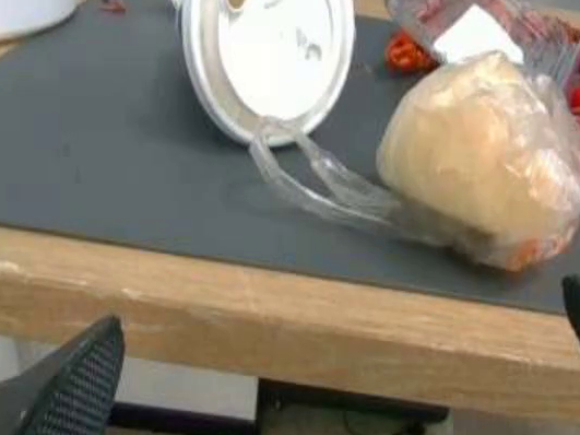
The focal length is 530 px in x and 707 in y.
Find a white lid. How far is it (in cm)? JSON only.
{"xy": [269, 7], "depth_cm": 25.4}
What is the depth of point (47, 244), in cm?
20.3
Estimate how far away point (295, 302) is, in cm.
19.6
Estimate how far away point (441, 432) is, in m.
1.171
